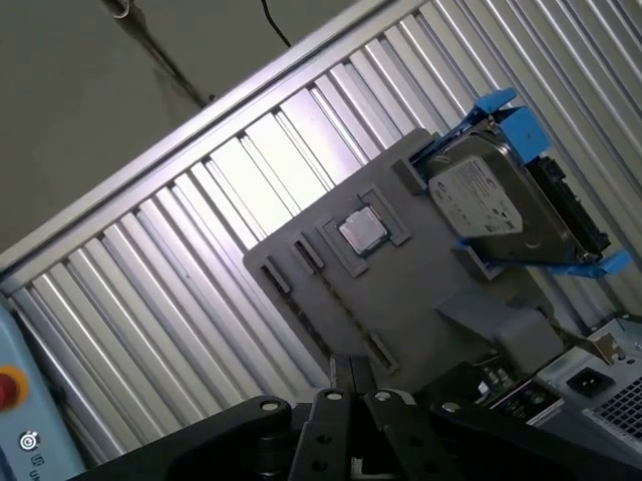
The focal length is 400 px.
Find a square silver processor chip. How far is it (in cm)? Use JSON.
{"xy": [362, 229], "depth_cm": 34.7}
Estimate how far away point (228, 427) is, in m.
0.10
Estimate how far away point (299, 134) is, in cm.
36.4
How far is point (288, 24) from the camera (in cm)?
101.1
